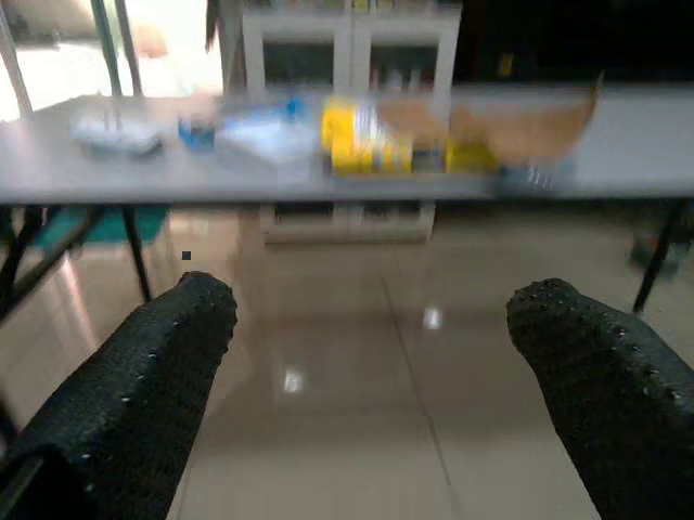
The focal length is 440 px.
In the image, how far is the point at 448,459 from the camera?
3.119ft

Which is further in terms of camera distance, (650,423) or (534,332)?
(534,332)

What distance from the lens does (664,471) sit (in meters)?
0.06

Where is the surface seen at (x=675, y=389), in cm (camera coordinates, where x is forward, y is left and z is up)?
(6.2, -4.6, -1.9)

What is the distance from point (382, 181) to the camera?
0.51 metres

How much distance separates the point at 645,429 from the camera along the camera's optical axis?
0.06 meters

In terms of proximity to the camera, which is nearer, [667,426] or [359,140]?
[667,426]

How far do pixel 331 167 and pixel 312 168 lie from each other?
0.02 metres

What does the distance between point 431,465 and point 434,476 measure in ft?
0.08

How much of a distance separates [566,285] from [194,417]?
0.08m

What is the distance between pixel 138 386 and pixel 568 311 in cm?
7.6

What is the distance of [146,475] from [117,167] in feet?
1.78

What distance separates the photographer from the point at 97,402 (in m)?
0.06

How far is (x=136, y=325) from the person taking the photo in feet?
0.24

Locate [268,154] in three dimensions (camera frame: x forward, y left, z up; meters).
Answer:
(0.516, 0.094, 0.119)

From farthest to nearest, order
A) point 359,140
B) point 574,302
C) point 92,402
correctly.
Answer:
1. point 359,140
2. point 574,302
3. point 92,402

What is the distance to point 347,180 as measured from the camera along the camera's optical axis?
0.51 meters

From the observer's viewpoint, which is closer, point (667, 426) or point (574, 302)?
point (667, 426)

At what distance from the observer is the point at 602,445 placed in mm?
73

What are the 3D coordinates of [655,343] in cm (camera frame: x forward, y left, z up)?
(7.1, -5.0, -1.5)

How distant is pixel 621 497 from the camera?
7.0 cm

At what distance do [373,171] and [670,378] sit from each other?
0.46 m

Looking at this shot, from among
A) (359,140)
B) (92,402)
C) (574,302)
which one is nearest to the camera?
(92,402)
